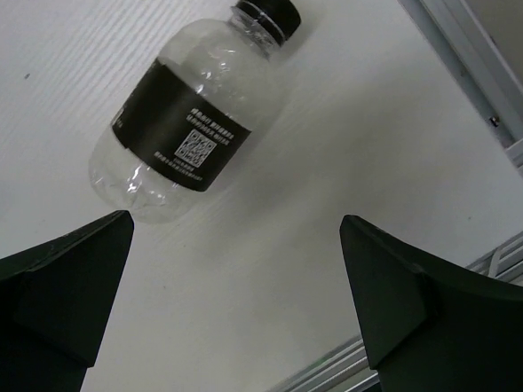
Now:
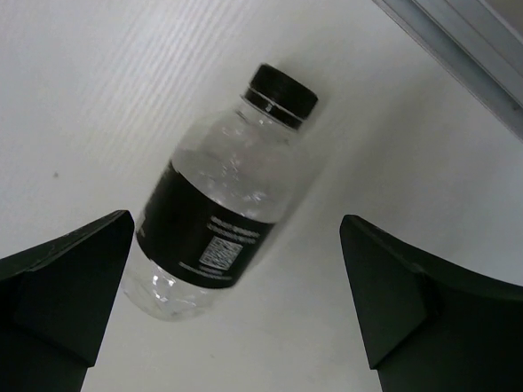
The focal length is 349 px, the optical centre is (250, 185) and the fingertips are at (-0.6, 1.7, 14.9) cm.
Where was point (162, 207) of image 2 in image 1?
[143, 96]
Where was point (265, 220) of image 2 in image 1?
[242, 124]
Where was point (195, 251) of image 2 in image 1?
[172, 141]
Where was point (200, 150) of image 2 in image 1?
[188, 46]
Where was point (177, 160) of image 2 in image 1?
[163, 55]
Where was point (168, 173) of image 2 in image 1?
[153, 67]
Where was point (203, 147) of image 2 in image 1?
[191, 44]
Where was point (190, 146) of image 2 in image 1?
[178, 43]
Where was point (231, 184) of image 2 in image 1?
[215, 81]
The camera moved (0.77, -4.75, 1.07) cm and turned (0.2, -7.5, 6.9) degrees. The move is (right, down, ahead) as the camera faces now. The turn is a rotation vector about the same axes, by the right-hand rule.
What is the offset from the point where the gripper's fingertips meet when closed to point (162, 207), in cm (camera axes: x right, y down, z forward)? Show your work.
In image 1: (143, 96)
Lens distortion: small
Corrected for the turn = (143, 96) rotated by (-0.2, 7.5, -6.9) degrees = (182, 111)
Parallax in y = 111 - 207 = -96 px
Pixels from centre = 111 - 185 = -74 px
Depth = (focal length * move down - pixels from centre * move ahead) / parallax = (349 * (-4.75) - (-74) * 1.07) / (-96) = (-1657.75 - (-79.18)) / (-96) = -1578.57 / (-96) = 16.4 cm
Right of the camera = (x - centre x) * depth / focal length = (162 - 250) * 16.4 / 349 = -4.1 cm
Down from the camera = (y - centre y) * depth / focal length = (207 - 185) * 16.4 / 349 = 1.0 cm
Offset = (right, down, depth) - fingertips = (-4.1, 1.0, 16.4) - (-0.6, 1.7, 14.9) = (-3.5, -0.7, 1.5) cm
Is that point where the fingertips would close? maybe
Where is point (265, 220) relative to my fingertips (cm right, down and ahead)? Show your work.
In image 1: (242, 124)
Lens distortion: small
Corrected for the turn = (242, 124) rotated by (-0.2, 7.5, -6.9) degrees = (280, 124)
Parallax in y = 124 - 220 = -96 px
Pixels from centre = 124 - 185 = -61 px
Depth = (focal length * move down - pixels from centre * move ahead) / parallax = (349 * (-4.75) - (-61) * 1.07) / (-96) = (-1657.75 - (-65.27)) / (-96) = -1592.48 / (-96) = 16.6 cm
Right of the camera = (x - centre x) * depth / focal length = (265 - 250) * 16.6 / 349 = 0.7 cm
Down from the camera = (y - centre y) * depth / focal length = (220 - 185) * 16.6 / 349 = 1.7 cm
Offset = (right, down, depth) - fingertips = (0.7, 1.7, 16.6) - (-0.6, 1.7, 14.9) = (1.3, 0.0, 1.7) cm
Is that point where the fingertips would close? maybe
